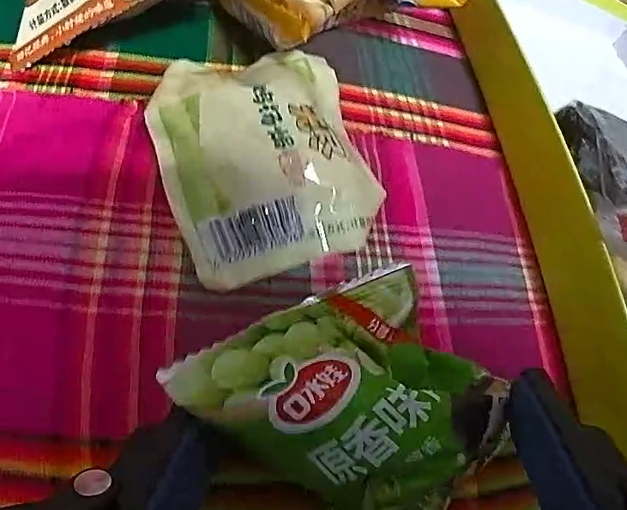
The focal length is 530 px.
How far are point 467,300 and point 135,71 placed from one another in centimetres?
13.5

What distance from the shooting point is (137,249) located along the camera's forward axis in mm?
138

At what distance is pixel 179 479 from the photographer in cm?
8.6

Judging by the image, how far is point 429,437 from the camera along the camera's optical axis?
0.107 metres

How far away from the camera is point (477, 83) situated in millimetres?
223

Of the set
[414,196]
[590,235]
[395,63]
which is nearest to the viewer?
[590,235]

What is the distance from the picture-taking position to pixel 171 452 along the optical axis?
8.8 centimetres

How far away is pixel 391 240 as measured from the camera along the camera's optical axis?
6.51 inches

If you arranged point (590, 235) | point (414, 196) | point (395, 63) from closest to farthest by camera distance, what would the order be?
point (590, 235)
point (414, 196)
point (395, 63)

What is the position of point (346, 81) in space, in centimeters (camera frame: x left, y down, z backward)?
(-1.2, -6.7, -19.6)

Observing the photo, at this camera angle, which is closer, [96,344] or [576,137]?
[96,344]

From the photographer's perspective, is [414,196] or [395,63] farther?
[395,63]

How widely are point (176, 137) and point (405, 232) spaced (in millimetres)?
78

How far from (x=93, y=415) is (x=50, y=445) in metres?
0.014

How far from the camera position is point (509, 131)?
197 mm

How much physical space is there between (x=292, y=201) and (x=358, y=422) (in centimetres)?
6.2

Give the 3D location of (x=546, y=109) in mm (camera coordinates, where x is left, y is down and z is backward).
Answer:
(-84, -53, -173)

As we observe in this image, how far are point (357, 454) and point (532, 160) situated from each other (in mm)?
131

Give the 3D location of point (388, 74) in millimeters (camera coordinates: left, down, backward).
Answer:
(-30, -74, -206)

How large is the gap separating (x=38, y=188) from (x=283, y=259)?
0.075m

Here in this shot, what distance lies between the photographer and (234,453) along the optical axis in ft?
0.397

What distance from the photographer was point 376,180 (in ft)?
0.576

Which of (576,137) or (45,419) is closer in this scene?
(45,419)
